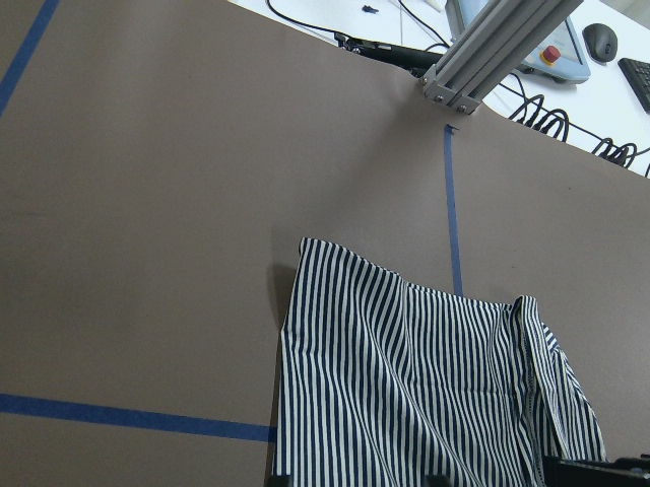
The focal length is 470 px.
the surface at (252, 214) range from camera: 389mm.
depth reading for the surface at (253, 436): 318mm.
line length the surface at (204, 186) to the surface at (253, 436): 194mm.
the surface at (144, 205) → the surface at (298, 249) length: 124mm.
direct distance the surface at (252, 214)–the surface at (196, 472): 193mm.
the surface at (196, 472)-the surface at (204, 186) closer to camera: The surface at (196, 472).
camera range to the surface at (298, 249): 394mm.
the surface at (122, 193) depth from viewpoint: 350mm.
